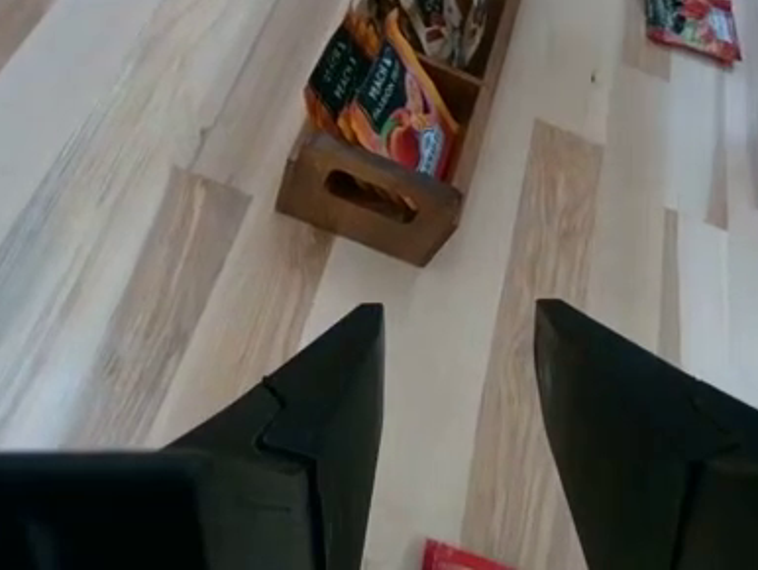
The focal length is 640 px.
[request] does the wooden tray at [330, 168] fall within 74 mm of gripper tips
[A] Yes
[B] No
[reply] [B]
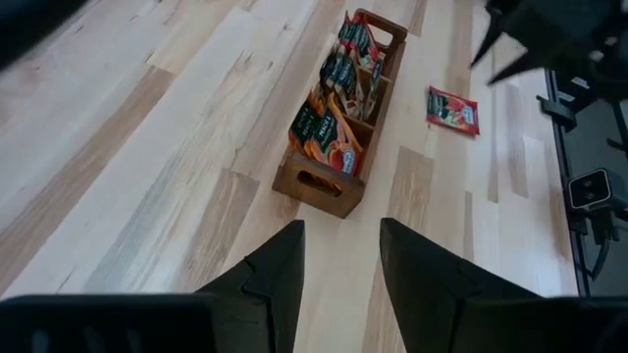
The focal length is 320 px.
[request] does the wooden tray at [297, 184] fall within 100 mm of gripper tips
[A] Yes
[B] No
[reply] [B]
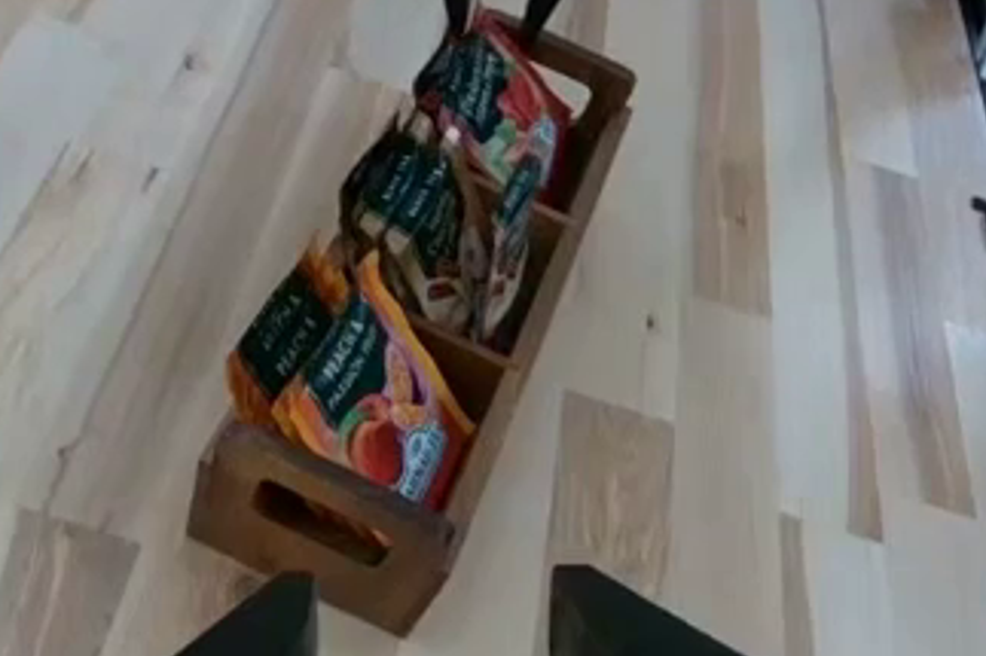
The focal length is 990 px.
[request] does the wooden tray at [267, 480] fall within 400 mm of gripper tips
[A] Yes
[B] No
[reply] [A]
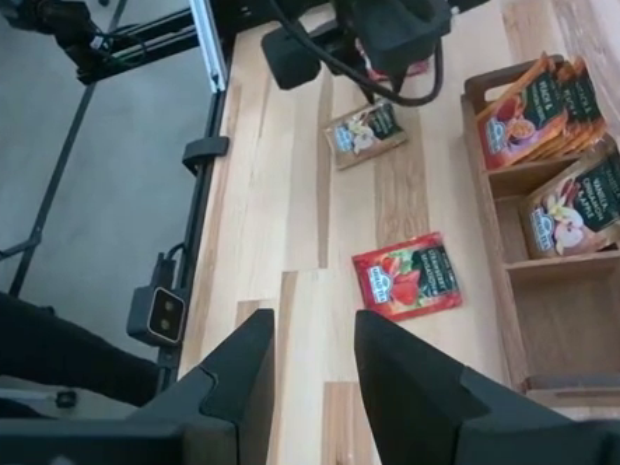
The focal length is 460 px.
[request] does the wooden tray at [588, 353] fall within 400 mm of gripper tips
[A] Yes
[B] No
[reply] [A]
